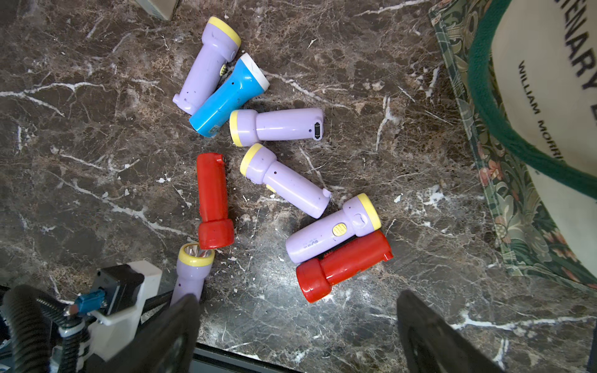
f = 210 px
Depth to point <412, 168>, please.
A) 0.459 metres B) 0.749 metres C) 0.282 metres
C
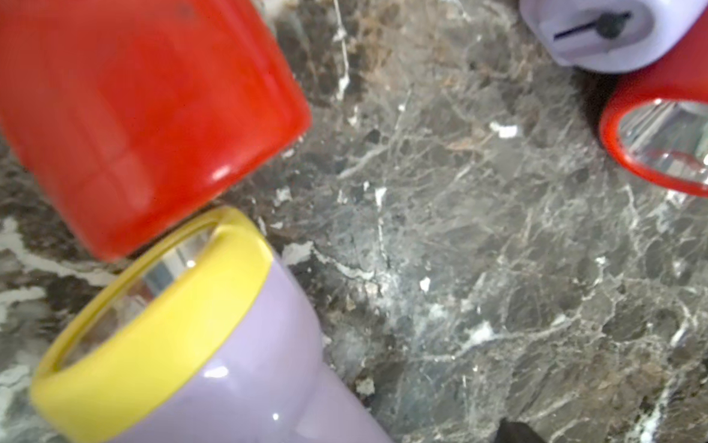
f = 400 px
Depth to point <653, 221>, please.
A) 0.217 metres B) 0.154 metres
B
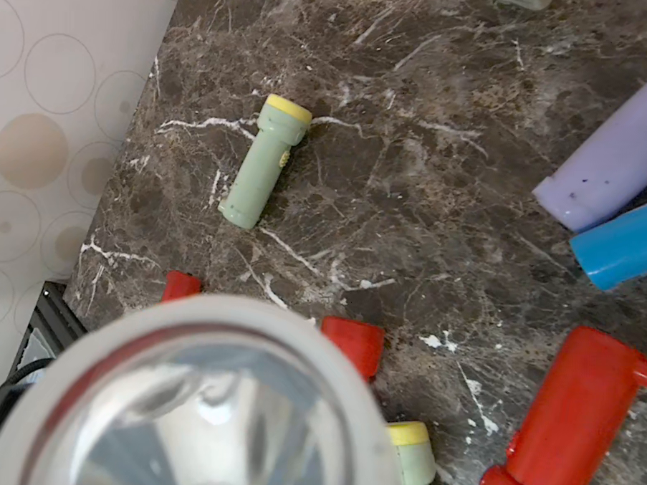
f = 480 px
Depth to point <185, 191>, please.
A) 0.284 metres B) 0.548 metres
B
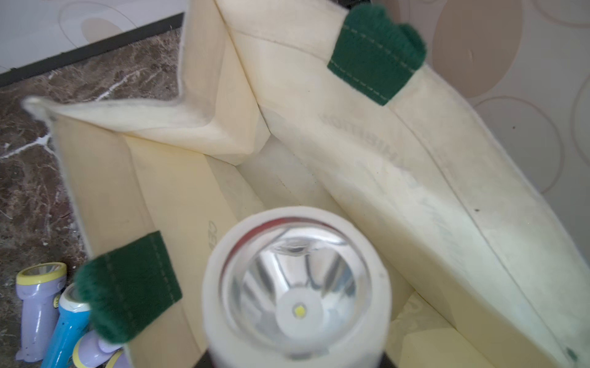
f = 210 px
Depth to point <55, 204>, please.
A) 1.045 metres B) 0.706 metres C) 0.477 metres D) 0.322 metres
D
